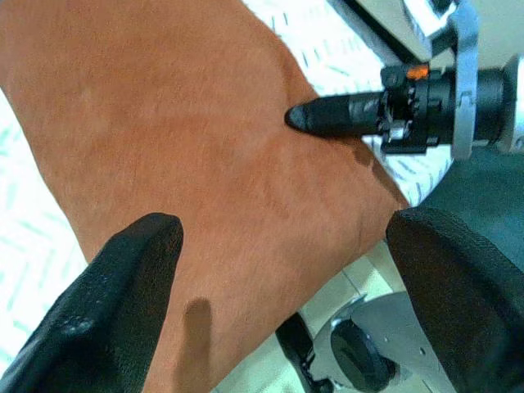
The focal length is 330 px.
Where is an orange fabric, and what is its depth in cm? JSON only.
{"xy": [150, 104], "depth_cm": 26.2}
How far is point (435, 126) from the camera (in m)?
0.211
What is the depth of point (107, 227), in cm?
23.9
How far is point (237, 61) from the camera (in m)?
0.289
